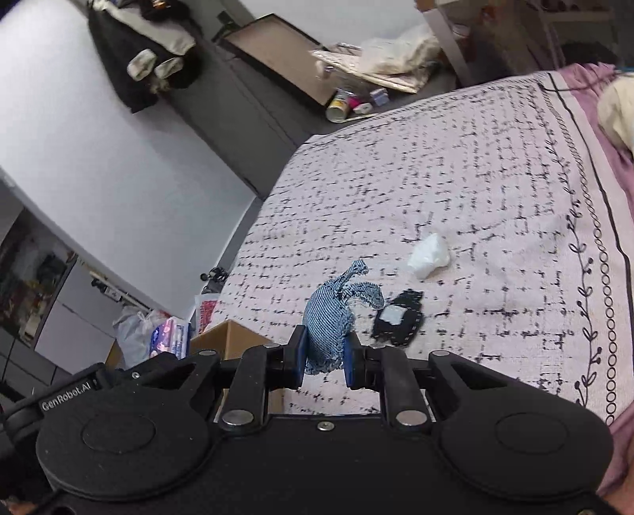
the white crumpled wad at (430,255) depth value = 12 inches
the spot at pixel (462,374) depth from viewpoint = 3 inches
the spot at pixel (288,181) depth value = 28 inches
